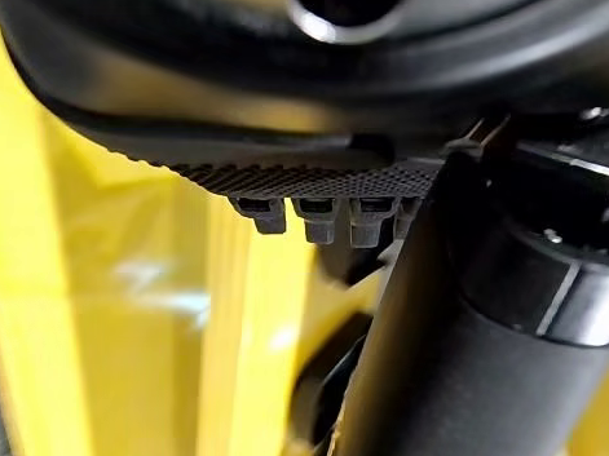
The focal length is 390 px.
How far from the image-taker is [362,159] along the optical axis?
0.070 m

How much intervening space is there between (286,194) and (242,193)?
0.011m

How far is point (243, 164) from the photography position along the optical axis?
0.261 feet

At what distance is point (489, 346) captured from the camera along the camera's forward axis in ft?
0.199

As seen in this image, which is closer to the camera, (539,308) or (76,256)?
(539,308)

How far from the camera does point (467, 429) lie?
6.5 centimetres

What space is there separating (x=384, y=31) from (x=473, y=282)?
0.124 feet

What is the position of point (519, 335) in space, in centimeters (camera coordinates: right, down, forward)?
(3.4, 1.7, 5.8)

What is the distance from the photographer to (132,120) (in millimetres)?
68

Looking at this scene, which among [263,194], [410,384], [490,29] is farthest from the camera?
[263,194]

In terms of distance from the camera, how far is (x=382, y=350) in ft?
0.251

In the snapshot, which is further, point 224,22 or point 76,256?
point 76,256

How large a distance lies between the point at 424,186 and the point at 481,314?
0.107 ft

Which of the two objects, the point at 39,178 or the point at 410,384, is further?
the point at 39,178

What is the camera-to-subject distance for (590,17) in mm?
44

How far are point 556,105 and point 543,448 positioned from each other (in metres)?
0.059

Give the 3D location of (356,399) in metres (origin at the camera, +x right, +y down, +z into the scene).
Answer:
(0.012, 0.039, 0.085)

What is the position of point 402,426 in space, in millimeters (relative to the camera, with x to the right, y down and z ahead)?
(19, 39, 71)

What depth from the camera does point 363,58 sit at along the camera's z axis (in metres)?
0.053

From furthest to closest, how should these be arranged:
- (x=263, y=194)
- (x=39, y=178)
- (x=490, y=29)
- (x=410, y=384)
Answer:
(x=39, y=178) > (x=263, y=194) > (x=410, y=384) > (x=490, y=29)

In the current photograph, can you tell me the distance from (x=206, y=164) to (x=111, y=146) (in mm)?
16

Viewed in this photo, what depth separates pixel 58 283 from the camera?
643 millimetres
